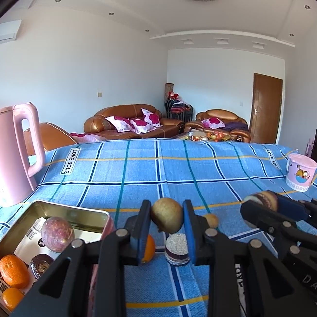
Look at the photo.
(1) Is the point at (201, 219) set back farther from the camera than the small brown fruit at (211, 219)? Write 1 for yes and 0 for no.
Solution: 0
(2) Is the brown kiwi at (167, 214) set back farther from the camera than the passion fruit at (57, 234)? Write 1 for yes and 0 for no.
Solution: 0
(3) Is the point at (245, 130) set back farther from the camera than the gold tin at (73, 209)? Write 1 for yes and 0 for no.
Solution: 1
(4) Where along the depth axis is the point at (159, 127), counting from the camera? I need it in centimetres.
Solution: 294.0 cm
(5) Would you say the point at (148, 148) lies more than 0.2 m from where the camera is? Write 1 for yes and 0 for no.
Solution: 1
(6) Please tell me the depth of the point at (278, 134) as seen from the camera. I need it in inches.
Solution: 124.8 in
